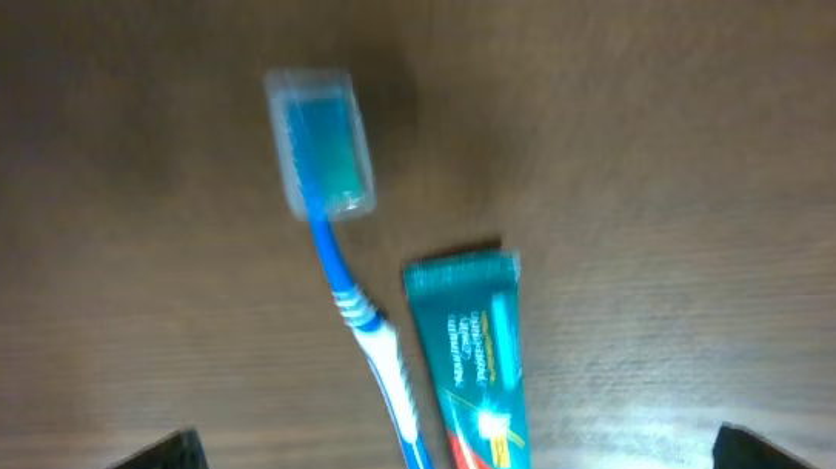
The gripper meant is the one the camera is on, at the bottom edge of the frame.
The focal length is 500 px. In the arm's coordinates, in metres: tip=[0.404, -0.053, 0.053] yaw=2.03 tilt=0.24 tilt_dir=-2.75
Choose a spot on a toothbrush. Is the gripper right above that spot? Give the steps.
Toothbrush: pixel (374, 331)
Spot straight below the gripper: (444, 364)
Offset right in the picture ~ -0.020 m
Offset up in the picture ~ 0.007 m
Picture right, in the arm's axes = (cos(yaw), sin(yaw)) = (cos(2.03), sin(2.03)) = (-0.443, 0.896)
Picture up, in the arm's axes = (-sin(yaw), cos(yaw)) = (-0.896, -0.443)
Move = offset right * picture right + offset up * picture up = -0.020 * (-0.443, 0.896) + 0.007 * (-0.896, -0.443) = (0.003, -0.021) m
New position = tip + move = (0.404, -0.053) + (0.003, -0.021) = (0.407, -0.074) m
Length of the move = sqrt(0.003**2 + (-0.021)**2) = 0.021 m
Lined up (within 0.02 m)? 0.021 >= 0.02, so no
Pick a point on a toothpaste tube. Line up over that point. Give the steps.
Toothpaste tube: pixel (462, 286)
Spot straight below the gripper: (444, 364)
Offset right in the picture ~ 0.005 m
Offset up in the picture ~ 0.022 m
Picture right, in the arm's axes = (cos(yaw), sin(yaw)) = (cos(2.03), sin(2.03)) = (-0.443, 0.896)
Picture up, in the arm's axes = (-sin(yaw), cos(yaw)) = (-0.896, -0.443)
Move = offset right * picture right + offset up * picture up = 0.005 * (-0.443, 0.896) + 0.022 * (-0.896, -0.443) = (-0.022, -0.005) m
New position = tip + move = (0.404, -0.053) + (-0.022, -0.005) = (0.382, -0.058) m
Length of the move = sqrt((-0.022)**2 + (-0.005)**2) = 0.023 m
Already lined up (within 0.02 m)? 0.023 >= 0.02, so no
